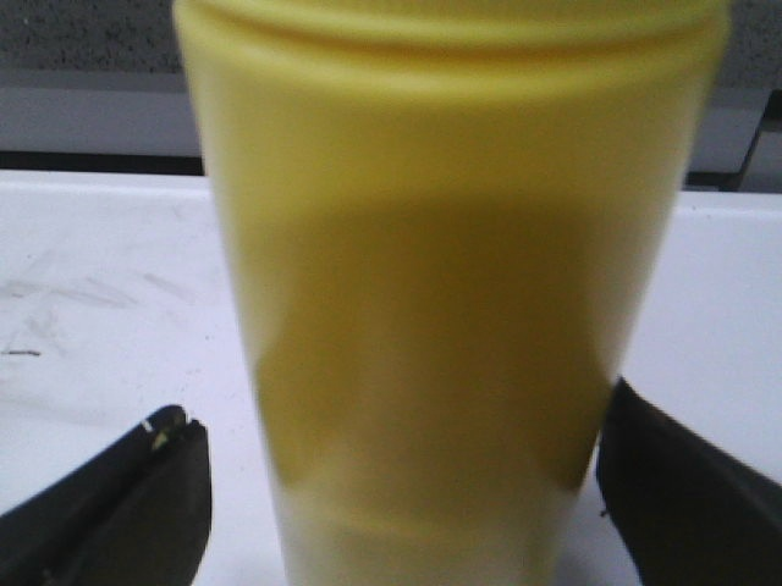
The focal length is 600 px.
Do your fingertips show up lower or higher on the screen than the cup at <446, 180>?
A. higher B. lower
B
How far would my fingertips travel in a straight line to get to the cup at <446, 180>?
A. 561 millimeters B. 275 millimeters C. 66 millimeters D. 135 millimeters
C
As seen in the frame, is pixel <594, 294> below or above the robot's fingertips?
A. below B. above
B
